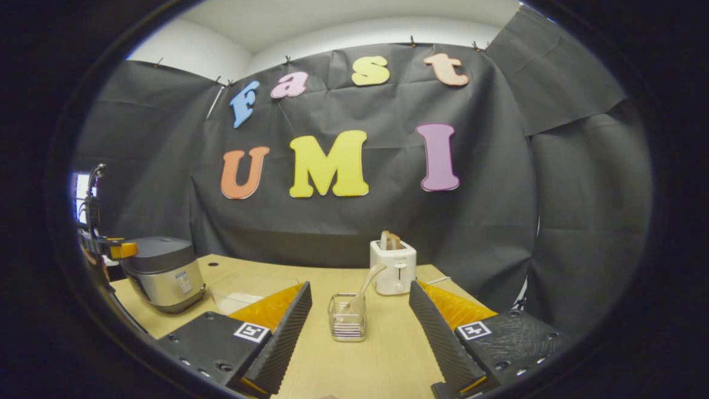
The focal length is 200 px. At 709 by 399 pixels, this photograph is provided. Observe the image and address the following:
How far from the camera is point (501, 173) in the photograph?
664mm

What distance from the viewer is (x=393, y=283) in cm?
54.0

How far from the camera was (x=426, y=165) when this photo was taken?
74.6 centimetres

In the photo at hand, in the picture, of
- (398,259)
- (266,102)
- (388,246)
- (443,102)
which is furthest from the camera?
(266,102)

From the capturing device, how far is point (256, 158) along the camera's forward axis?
95.7 cm

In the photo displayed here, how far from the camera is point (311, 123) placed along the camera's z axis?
906mm

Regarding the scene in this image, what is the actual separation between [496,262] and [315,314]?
0.72 metres

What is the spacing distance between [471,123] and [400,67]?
0.51m

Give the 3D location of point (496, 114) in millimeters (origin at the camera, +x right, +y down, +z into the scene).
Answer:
(640, -456, 670)

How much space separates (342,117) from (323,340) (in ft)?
3.13

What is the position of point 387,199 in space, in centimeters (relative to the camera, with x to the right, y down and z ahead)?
(12.7, -0.2, 77.6)

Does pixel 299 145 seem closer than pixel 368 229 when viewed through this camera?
No

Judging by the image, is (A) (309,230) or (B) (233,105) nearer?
(A) (309,230)

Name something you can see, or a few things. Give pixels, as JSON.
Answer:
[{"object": "wooden table", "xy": [359, 364]}]

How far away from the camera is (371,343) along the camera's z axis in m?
0.31

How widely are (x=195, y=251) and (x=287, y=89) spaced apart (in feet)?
4.20

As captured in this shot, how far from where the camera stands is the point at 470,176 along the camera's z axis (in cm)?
71.5

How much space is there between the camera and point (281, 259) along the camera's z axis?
860 millimetres
